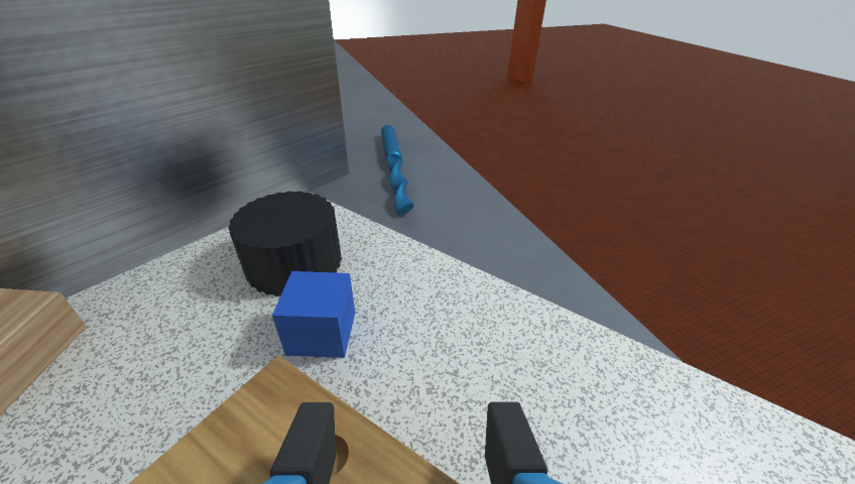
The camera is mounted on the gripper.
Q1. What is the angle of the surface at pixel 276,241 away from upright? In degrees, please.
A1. 89 deg

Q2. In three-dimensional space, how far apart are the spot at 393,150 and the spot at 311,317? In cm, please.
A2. 18 centimeters

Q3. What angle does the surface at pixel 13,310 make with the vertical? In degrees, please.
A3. 90 deg

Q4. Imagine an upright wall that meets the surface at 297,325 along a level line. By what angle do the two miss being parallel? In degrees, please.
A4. 0 deg

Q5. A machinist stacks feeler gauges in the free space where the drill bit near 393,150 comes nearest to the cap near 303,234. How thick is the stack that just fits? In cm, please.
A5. 4 centimeters

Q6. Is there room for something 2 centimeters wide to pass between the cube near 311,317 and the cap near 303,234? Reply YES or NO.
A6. NO

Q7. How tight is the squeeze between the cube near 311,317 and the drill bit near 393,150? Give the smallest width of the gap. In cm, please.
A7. 8 centimeters

